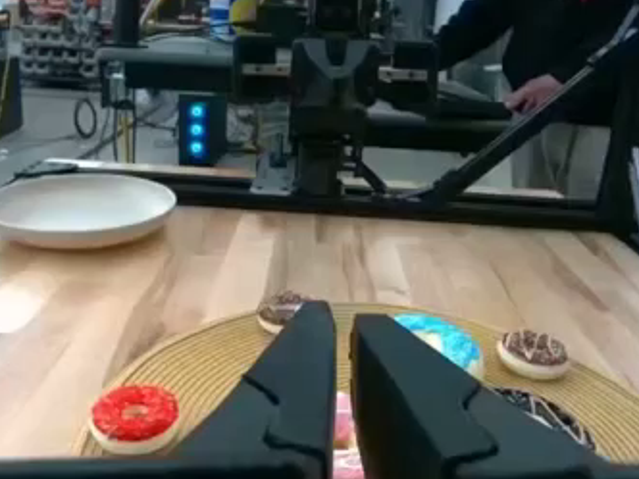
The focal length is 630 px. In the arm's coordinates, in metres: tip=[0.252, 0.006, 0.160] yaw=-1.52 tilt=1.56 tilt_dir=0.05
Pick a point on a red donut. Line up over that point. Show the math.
Red donut: at (135, 412)
Where the gripper would land: below the picture
Offset right in the picture ≈ -0.088 m
Offset up in the picture ≈ 0.185 m
Picture right, in the arm's axes = (cos(yaw), sin(yaw)) = (cos(-1.52), sin(-1.52)) = (0.051, -0.999)
Picture up, in the arm's axes = (-sin(yaw), cos(yaw)) = (0.999, 0.051)
Move = offset right × picture right + offset up × picture up = -0.088 × (0.051, -0.999) + 0.185 × (0.999, 0.051) = (0.180, 0.097) m
Goal = tip + move = (0.252, 0.006) + (0.180, 0.097) = (0.432, 0.103) m
Distance to move = √(0.180² + 0.097²) = 0.204 m
Lined up before moving (within 0.02 m)? 0.204 ≥ 0.02, so no
